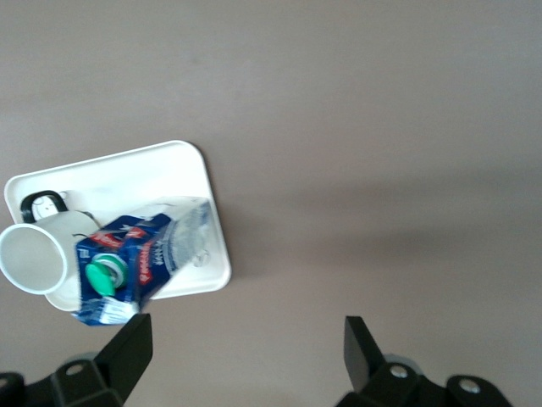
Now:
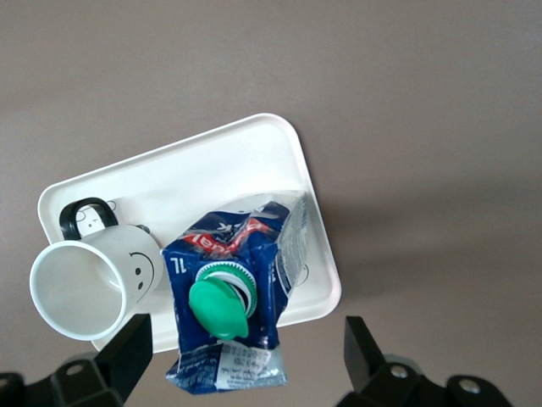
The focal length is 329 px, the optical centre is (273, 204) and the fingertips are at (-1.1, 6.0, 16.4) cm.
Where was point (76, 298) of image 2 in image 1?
[32, 265]
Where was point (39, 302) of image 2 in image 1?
[4, 266]
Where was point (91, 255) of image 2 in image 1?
[42, 235]
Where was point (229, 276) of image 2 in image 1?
[108, 262]
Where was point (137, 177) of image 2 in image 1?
[84, 176]
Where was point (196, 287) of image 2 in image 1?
[88, 267]
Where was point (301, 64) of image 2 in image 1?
[209, 105]
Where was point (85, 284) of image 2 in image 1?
[39, 255]
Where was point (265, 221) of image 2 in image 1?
[145, 229]
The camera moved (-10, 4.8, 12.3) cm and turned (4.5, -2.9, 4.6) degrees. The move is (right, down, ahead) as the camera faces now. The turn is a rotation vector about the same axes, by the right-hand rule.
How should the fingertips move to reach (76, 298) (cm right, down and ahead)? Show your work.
Match in image 1: (32, 265)
Lens distortion: small, but there's too little parallax to triangulate reliably
Estimated depth ≈ 32.6 cm
Right of the camera ≈ -19.7 cm
Down from the camera ≈ 9.4 cm
Offset = (right, down, depth) - fingertips = (-19.7, 9.4, 32.6) - (-1.1, 6.0, 16.4) = (-18.6, 3.4, 16.2) cm
Would the fingertips close on that exact spot? no
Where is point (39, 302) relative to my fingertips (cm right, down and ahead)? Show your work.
Match in image 1: (4, 266)
Lens distortion: small
With the camera's turn undone = (4, 266) rotated by (-4.5, 2.9, -4.6) degrees = (32, 311)
Shift in y = 311 - 302 = 9 px, too small to triangulate
Estimated depth ≈ 30.2 cm
Right of the camera ≈ -21.8 cm
Down from the camera ≈ 9.1 cm
Offset = (right, down, depth) - fingertips = (-21.8, 9.1, 30.2) - (-1.1, 6.0, 16.4) = (-20.7, 3.1, 13.8) cm
Would the fingertips close on that exact spot? no
